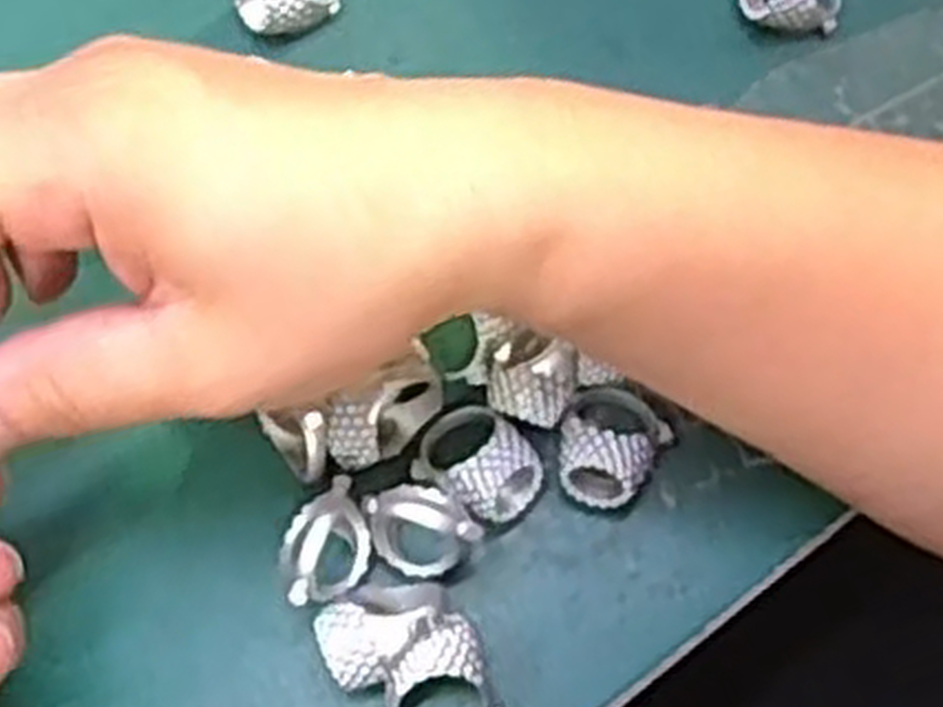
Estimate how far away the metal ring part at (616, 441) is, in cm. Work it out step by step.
Opposite edges: (613, 386), (613, 512)
Actual size ≈ 2.8 cm
Size in the image = 512 − 386 = 126 px
Focal length ≈ 1360 px
Distance from the camera = focal length × actual size ÷ size in the image = 1360 × 2.8 ÷ 126 = 30.2 cm
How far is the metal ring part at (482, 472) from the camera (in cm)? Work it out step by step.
Opposite edges: (429, 426), (536, 501)
Actual size ≈ 2.9 cm
Size in the image = √((536 − 429)² + (501 − 426)²) = 131 px
Distance from the camera = focal length × actual size ÷ size in the image = 1360 × 2.9 ÷ 131 = 30.1 cm
